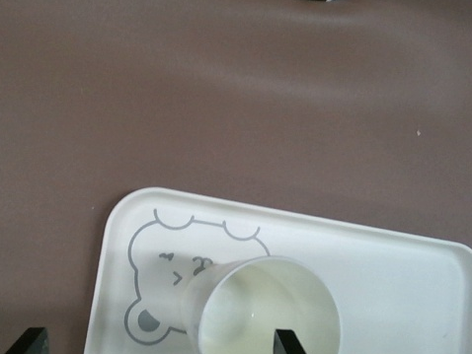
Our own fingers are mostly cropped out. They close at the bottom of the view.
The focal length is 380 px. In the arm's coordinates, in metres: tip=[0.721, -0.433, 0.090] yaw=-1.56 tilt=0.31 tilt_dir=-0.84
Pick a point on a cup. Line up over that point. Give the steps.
Cup: at (237, 302)
Going straight down, the gripper lands at: (137, 316)
Gap right in the picture: about 0.070 m
Gap up in the picture: about 0.006 m
Picture right, in the arm's axes = (cos(yaw), sin(yaw)) = (cos(-1.56), sin(-1.56)) = (0.011, -1.000)
Picture up, in the arm's axes = (-sin(yaw), cos(yaw)) = (1.000, 0.011)
Move = gap right * picture right + gap up * picture up = 0.070 * (0.011, -1.000) + 0.006 * (1.000, 0.011) = (0.007, -0.070) m
New position = tip + move = (0.721, -0.433) + (0.007, -0.070) = (0.728, -0.503) m
Distance to move = sqrt(0.007^2 + (-0.070)^2) = 0.070 m
Lined up to begin with (within 0.02 m)? 0.070 >= 0.02, so no
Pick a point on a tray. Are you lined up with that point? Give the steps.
Tray: at (409, 292)
Going straight down, the gripper lands at: (137, 316)
Gap right in the picture: about 0.215 m
Gap up in the picture: about 0.007 m
Picture right, in the arm's axes = (cos(yaw), sin(yaw)) = (cos(-1.56), sin(-1.56)) = (0.011, -1.000)
Picture up, in the arm's axes = (-sin(yaw), cos(yaw)) = (1.000, 0.011)
Move = gap right * picture right + gap up * picture up = 0.215 * (0.011, -1.000) + 0.007 * (1.000, 0.011) = (0.009, -0.215) m
New position = tip + move = (0.721, -0.433) + (0.009, -0.215) = (0.730, -0.648) m
Distance to move = sqrt(0.009^2 + (-0.215)^2) = 0.215 m
Lined up (within 0.02 m)? 0.215 >= 0.02, so no
